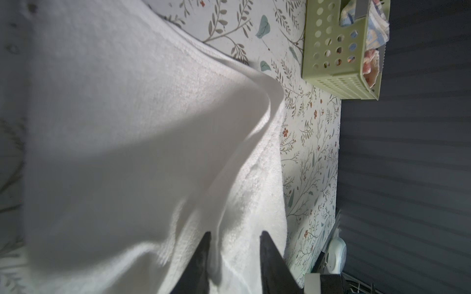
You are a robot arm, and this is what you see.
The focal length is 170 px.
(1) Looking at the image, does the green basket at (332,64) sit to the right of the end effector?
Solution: yes
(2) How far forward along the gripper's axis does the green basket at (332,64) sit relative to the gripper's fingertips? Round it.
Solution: 20cm
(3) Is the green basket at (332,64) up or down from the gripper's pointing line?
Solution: up
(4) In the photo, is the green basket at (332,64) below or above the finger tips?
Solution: above
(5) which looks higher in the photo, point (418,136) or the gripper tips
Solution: point (418,136)
